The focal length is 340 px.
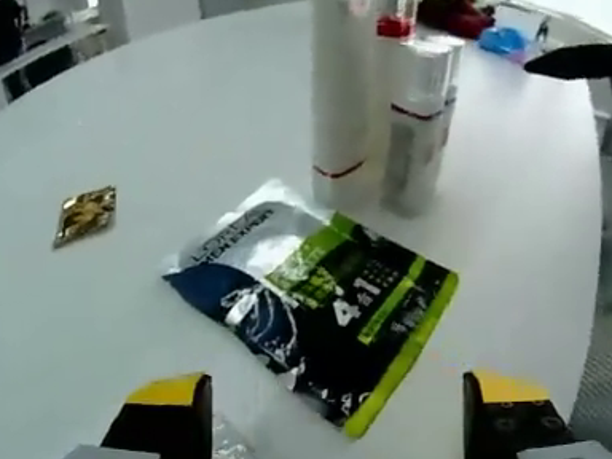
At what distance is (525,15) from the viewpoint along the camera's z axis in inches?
22.09

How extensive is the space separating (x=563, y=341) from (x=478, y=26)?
2.926 feet

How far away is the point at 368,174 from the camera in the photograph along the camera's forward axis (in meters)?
0.23

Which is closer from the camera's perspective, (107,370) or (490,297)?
(107,370)

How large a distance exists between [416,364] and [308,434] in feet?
0.22

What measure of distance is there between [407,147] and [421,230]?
0.212ft

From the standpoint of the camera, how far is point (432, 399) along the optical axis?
0.15 meters

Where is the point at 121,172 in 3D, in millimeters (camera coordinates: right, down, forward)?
(-183, -56, 295)

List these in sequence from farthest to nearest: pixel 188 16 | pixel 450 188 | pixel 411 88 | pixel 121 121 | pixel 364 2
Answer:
1. pixel 188 16
2. pixel 121 121
3. pixel 450 188
4. pixel 411 88
5. pixel 364 2

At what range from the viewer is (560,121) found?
385mm

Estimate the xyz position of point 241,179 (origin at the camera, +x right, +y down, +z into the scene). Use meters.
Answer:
(-0.054, -0.042, 0.276)

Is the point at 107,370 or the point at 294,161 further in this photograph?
the point at 294,161

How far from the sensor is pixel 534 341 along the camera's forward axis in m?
0.16

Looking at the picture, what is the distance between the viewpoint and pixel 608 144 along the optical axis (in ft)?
3.09

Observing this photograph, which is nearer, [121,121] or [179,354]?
[179,354]

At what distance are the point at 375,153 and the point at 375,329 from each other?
0.11 m

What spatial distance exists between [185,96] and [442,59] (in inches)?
14.46

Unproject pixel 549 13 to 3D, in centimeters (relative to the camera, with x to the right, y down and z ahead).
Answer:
(145.8, -134.3, 133.9)

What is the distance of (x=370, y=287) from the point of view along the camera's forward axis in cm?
19.2

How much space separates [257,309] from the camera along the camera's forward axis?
0.18m

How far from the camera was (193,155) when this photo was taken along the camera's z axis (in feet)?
1.01

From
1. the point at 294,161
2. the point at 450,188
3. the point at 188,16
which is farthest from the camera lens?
the point at 188,16

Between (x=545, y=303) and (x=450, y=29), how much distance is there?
90.0cm
